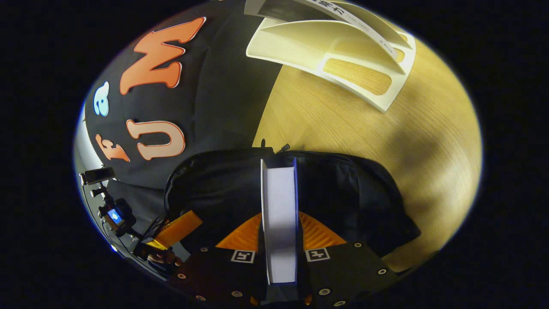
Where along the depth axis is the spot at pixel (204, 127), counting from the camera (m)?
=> That's 0.545 meters.
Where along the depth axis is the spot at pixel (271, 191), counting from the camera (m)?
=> That's 0.134 meters.
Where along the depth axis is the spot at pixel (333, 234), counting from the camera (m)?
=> That's 0.090 meters.
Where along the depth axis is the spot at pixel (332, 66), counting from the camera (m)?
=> That's 0.249 meters.
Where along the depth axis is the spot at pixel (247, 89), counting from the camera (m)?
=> That's 0.473 meters.
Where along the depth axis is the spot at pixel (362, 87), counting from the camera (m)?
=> That's 0.196 meters.
